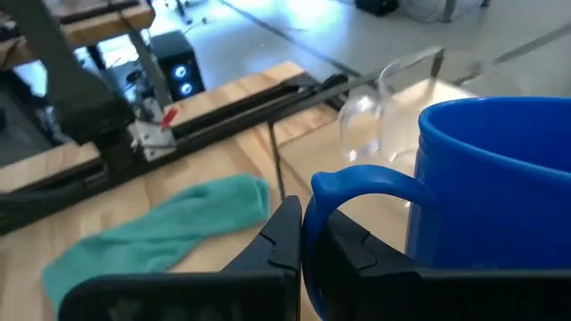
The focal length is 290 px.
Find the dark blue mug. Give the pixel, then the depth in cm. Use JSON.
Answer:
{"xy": [500, 178], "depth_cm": 7.4}

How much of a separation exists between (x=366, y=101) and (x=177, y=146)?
1.295 feet

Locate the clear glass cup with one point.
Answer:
(362,125)

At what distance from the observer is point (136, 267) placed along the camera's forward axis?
0.34 meters

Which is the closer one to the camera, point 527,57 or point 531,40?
point 527,57

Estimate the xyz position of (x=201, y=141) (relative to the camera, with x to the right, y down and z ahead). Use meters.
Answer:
(-0.142, -0.031, 0.501)

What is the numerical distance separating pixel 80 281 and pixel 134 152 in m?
0.20

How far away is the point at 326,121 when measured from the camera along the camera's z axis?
520 millimetres

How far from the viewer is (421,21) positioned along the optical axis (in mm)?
2910

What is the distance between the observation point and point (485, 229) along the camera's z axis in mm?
81

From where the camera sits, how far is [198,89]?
1.90 m

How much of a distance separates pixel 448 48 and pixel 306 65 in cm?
120.2

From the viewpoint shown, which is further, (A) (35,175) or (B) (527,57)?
(B) (527,57)

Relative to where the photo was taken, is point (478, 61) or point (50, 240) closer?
point (50, 240)

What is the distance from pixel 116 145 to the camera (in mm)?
436

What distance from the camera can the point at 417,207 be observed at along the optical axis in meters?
0.10

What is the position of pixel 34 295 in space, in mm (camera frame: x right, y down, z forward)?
(-299, 163, 345)

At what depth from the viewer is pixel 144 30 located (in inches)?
54.40

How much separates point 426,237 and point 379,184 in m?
0.03
